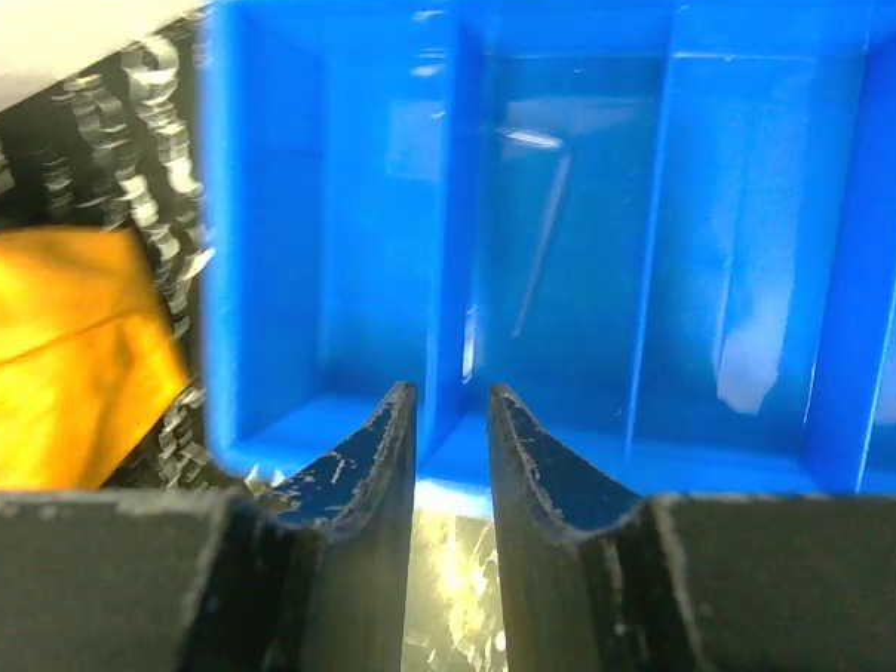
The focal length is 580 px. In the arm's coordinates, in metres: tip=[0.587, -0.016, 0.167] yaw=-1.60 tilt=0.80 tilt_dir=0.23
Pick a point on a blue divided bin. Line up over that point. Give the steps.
Blue divided bin: pixel (622, 190)
Spot straight below the gripper: (532, 333)
Error right in the image: about 0.042 m
Error up in the image: about 0.068 m
Image right, in the arm's axes = (cos(yaw), sin(yaw)) = (cos(-1.60), sin(-1.60)) = (-0.029, -1.000)
Image up, in the arm's axes = (-sin(yaw), cos(yaw)) = (1.000, -0.029)
Move = error right * image right + error up * image up = 0.042 * (-0.029, -1.000) + 0.068 * (1.000, -0.029) = (0.067, -0.044) m
New position = tip + move = (0.587, -0.016) + (0.067, -0.044) = (0.654, -0.060) m
Distance to move = sqrt(0.067^2 + (-0.044)^2) = 0.080 m
Already lined up (within 0.02 m)? 0.080 >= 0.02, so no
